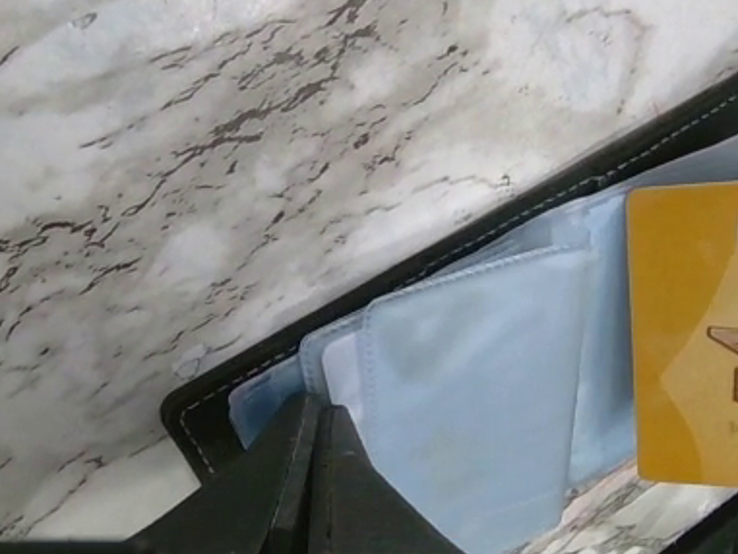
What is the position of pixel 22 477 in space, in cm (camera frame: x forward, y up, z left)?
(12.9, -3.5, 6.1)

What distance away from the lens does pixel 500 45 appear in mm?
139

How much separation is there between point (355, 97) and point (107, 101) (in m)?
0.041

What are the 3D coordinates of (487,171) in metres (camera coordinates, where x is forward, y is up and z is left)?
(0.153, 0.021, -0.023)

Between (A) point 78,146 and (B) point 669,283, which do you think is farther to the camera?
(B) point 669,283

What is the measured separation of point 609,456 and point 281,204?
0.137m

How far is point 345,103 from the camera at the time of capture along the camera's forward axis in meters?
0.128

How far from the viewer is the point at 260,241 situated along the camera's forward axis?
13.2cm

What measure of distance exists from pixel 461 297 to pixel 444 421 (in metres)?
0.031

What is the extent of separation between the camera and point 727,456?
0.186 meters

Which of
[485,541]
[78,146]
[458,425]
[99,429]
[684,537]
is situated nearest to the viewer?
[78,146]

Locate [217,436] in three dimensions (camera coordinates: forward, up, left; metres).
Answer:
(0.144, -0.031, 0.029)

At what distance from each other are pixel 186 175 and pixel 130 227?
1.2cm

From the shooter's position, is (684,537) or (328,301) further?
(684,537)

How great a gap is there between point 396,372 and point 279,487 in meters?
0.064

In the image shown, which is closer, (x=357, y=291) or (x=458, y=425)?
(x=357, y=291)

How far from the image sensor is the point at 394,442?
6.49 inches

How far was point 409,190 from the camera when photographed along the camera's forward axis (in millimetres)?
144

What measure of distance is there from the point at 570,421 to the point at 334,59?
0.364 feet

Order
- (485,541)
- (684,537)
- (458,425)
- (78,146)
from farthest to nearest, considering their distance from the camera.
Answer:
(684,537), (485,541), (458,425), (78,146)

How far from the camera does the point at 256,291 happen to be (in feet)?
0.450

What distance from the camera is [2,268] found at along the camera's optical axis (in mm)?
111

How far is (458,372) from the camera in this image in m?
0.164
